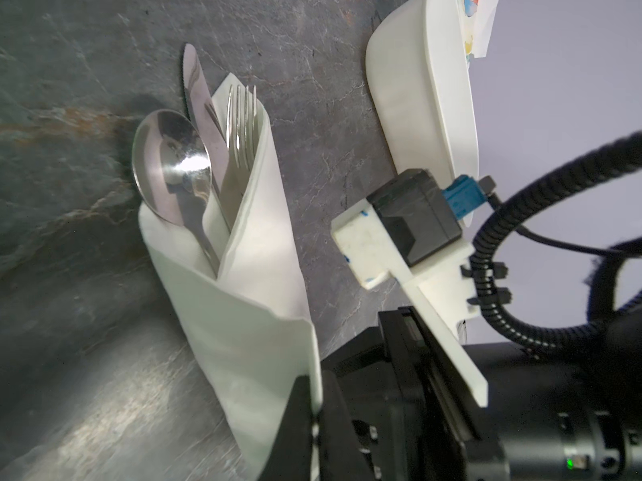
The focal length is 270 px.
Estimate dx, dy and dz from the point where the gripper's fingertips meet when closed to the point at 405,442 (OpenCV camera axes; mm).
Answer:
(41, 31, 24)

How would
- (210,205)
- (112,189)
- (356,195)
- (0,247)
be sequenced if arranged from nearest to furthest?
(0,247) < (112,189) < (210,205) < (356,195)

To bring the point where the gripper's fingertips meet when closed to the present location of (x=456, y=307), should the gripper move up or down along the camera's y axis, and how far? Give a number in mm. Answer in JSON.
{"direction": "up", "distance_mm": 21}

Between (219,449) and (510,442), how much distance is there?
0.135 metres

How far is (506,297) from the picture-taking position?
124 mm

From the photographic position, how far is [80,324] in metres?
0.097

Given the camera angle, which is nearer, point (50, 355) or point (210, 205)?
point (50, 355)

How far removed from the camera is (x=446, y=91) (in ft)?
1.222

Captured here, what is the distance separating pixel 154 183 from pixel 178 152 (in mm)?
17

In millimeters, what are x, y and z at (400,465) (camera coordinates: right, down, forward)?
(34, 92, 121)

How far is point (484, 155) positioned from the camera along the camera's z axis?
543 mm

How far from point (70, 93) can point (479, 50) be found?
0.489 m

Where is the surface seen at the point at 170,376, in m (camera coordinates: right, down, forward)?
(-0.069, 0.058, 0.122)

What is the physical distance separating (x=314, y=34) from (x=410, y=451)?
25.5cm

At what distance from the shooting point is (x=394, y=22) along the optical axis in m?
0.245

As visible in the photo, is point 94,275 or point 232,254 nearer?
point 94,275

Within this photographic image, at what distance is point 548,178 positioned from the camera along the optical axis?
3.84 inches

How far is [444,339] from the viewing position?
0.364 feet

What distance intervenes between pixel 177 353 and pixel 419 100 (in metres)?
0.265

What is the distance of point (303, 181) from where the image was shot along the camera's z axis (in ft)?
0.647

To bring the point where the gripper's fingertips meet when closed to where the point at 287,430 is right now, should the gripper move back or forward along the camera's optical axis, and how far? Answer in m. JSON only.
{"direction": "back", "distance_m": 0.025}

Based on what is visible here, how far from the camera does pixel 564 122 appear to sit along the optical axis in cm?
47.0

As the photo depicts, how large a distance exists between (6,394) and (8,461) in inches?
0.79

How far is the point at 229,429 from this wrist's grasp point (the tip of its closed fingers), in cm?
8.2

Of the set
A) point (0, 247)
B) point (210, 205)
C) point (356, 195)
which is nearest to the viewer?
point (0, 247)

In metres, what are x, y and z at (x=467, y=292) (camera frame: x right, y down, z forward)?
(0.067, 0.022, 0.128)

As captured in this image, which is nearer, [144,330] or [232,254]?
[144,330]
